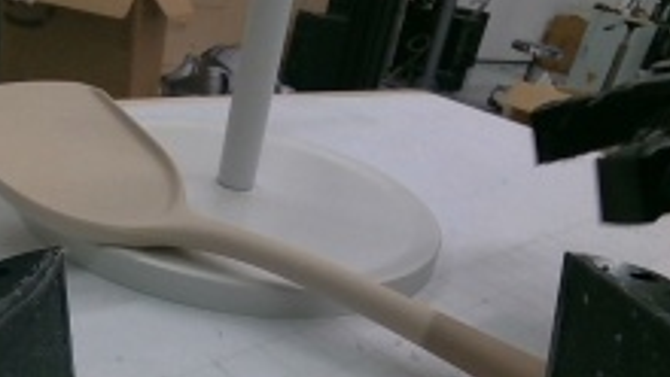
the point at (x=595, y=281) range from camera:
3.8 inches
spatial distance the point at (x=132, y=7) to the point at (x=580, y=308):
88.8 inches
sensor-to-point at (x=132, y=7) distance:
84.9 inches
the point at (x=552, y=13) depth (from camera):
159.3 inches
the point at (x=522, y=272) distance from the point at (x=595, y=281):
10.1 inches
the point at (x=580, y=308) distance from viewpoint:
3.9 inches
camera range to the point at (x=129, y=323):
8.6 inches
